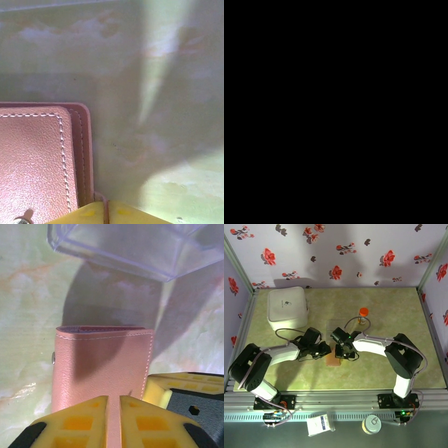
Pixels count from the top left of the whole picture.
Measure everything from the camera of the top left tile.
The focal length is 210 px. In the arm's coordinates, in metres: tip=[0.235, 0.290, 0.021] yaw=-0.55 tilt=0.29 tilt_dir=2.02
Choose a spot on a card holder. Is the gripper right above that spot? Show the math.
Card holder: at (3, 167)
Spot straight below the gripper: (110, 198)
Offset right in the image ≈ -0.041 m
Offset up in the image ≈ 0.023 m
Image right, in the arm's axes = (cos(yaw), sin(yaw)) = (cos(-0.55), sin(-0.55)) = (0.853, -0.523)
Image up, in the arm's axes = (-sin(yaw), cos(yaw)) = (0.523, 0.853)
Move = offset right * image right + offset up * image up = -0.041 * (0.853, -0.523) + 0.023 * (0.523, 0.853) = (-0.023, 0.041) m
Goal = tip + move = (0.235, 0.290) + (-0.023, 0.041) = (0.212, 0.331) m
Length of the move = sqrt((-0.023)^2 + 0.041^2) = 0.047 m
Lined up (within 0.02 m)? 0.047 >= 0.02, so no
